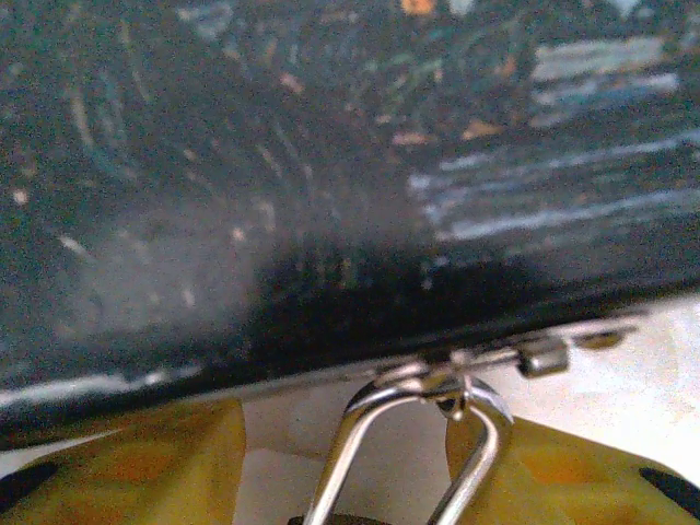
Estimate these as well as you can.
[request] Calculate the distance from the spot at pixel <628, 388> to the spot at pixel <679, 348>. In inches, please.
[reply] roughly 0.7 in
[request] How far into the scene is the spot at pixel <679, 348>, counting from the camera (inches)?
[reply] About 4.5 in from the camera.
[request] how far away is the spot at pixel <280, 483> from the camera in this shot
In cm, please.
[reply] Approximately 10.3 cm.
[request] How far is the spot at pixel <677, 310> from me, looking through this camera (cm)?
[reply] It's roughly 11.6 cm from the lens.
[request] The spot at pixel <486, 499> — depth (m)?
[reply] 0.071 m or so.
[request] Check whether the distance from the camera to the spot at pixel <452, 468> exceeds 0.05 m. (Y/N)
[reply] Y
